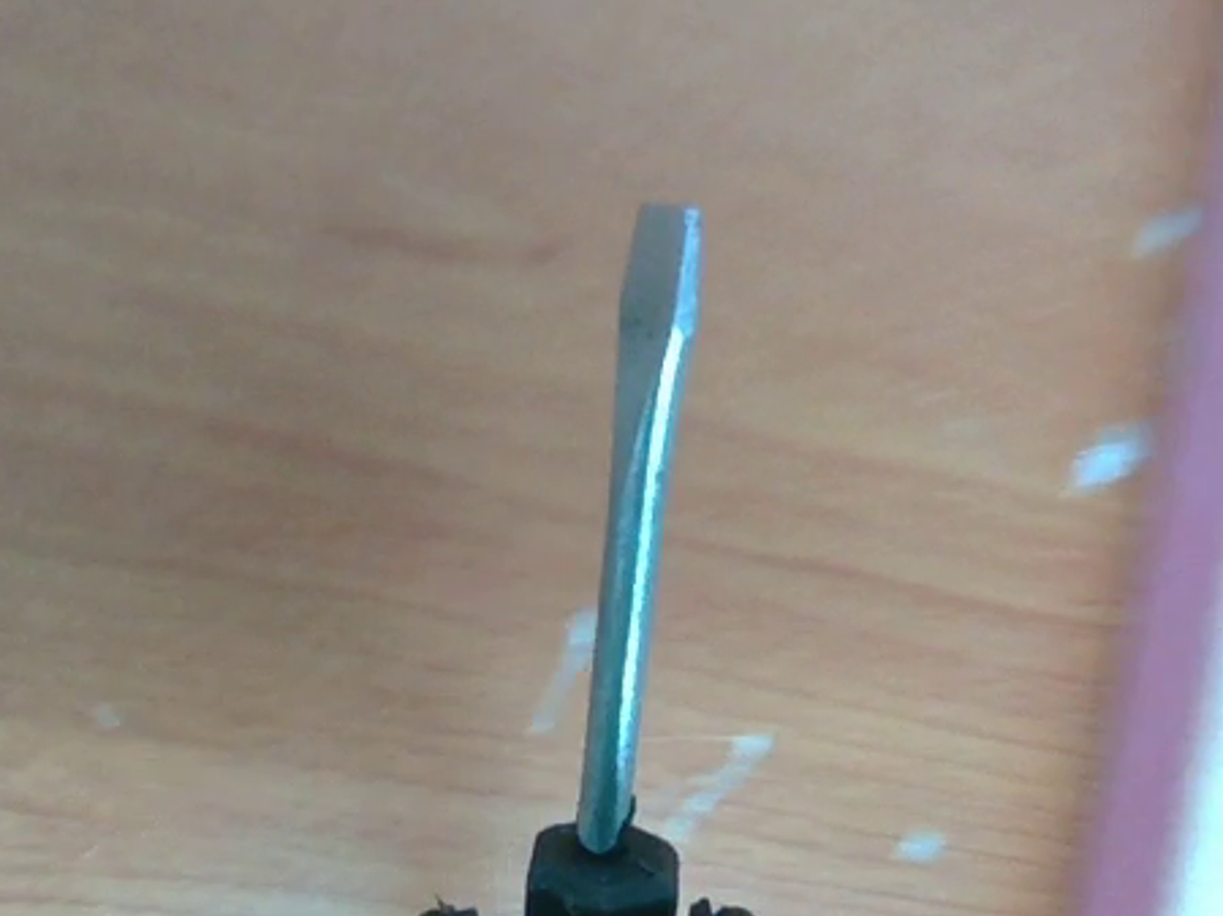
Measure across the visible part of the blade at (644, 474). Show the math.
Physical size ~ 4.9 cm
Endpoints: (614, 842), (667, 209)
Size in pixels = sqrt((667 - 614)**2 + (842 - 209)**2) = 635 px
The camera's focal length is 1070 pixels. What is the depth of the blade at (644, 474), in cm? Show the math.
Depth = focal length * physical size / size in pixels = 1070 * 4.9 / 635 = 8.3 cm
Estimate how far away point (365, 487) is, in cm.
14.7
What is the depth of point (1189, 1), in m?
0.175
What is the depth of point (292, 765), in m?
0.147
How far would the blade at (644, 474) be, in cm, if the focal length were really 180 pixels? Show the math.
Depth = focal length * physical size / size in pixels = 180 * 4.9 / 635 = 1.4 cm
